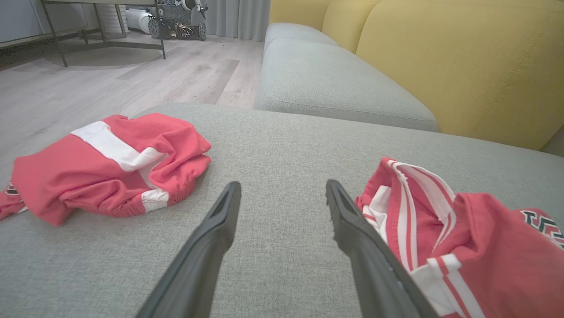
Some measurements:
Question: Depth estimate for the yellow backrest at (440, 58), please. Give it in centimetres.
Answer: 71.7cm

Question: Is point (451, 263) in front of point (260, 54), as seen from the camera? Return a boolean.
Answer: true

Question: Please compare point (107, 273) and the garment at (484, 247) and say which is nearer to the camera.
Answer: the garment at (484, 247)

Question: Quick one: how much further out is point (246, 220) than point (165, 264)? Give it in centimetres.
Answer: 3.7cm

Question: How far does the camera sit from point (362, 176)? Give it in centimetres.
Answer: 27.6cm

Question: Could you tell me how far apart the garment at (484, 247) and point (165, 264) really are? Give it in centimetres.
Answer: 22.0cm

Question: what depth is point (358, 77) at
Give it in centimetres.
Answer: 75.0cm

